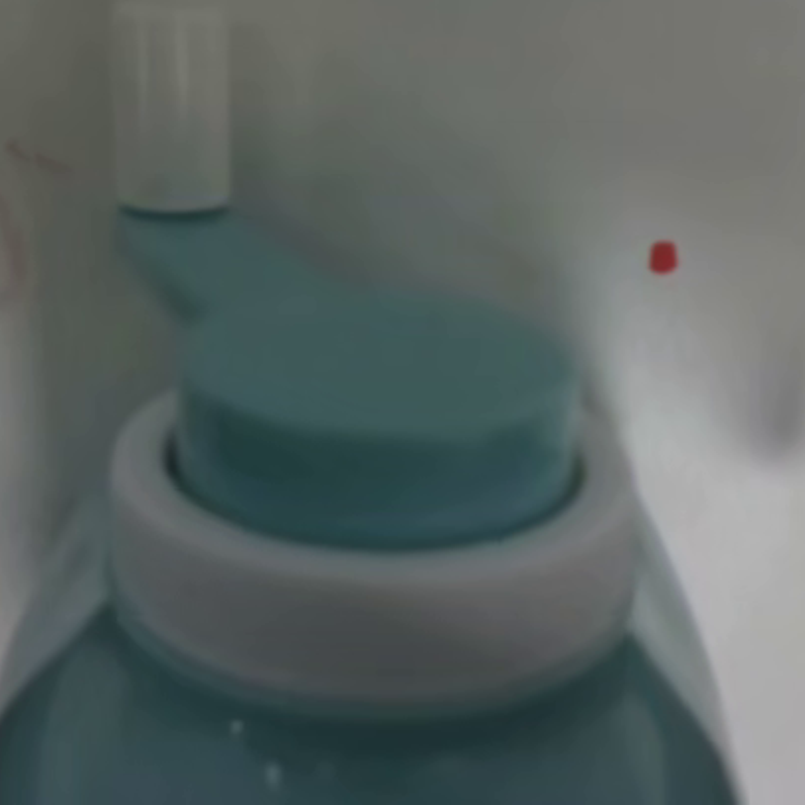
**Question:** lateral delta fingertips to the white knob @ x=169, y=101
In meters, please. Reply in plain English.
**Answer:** With respect to the gripper tips, the lateral displacement of the white knob @ x=169, y=101 is 0.024 m to the left.

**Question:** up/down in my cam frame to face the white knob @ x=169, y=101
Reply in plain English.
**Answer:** To point straight at the white knob @ x=169, y=101, the robot's hand shifts in its camera picture up.

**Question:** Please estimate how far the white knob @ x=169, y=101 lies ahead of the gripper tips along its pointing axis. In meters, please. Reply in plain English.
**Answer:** Looking down the gripper's axis, the fingertips are behind the white knob @ x=169, y=101 by 0.036 m.

